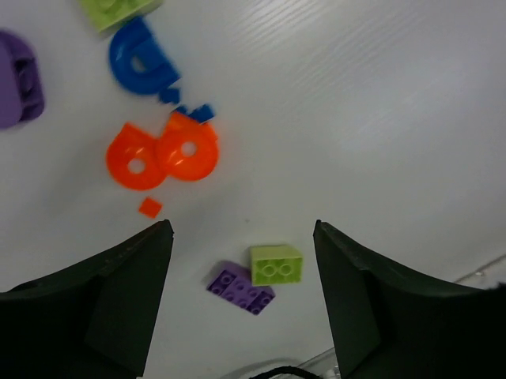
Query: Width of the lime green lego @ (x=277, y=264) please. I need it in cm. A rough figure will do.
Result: roughly 5 cm
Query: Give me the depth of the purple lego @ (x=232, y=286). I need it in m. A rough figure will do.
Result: The depth is 0.29 m.
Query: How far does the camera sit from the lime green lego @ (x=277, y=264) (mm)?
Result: Roughly 291 mm from the viewpoint.
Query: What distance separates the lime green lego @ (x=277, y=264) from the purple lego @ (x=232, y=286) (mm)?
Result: About 47 mm.
